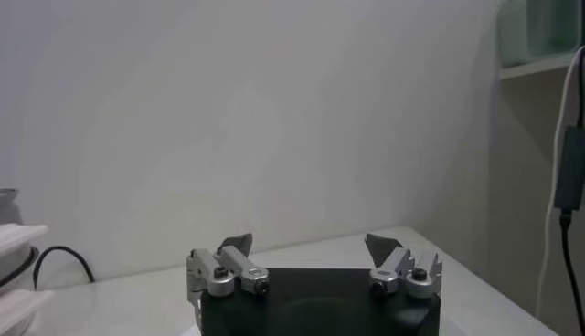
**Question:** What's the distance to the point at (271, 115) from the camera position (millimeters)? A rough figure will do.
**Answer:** 558

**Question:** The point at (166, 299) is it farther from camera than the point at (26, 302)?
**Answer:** yes

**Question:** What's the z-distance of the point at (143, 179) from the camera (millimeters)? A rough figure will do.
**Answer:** 555

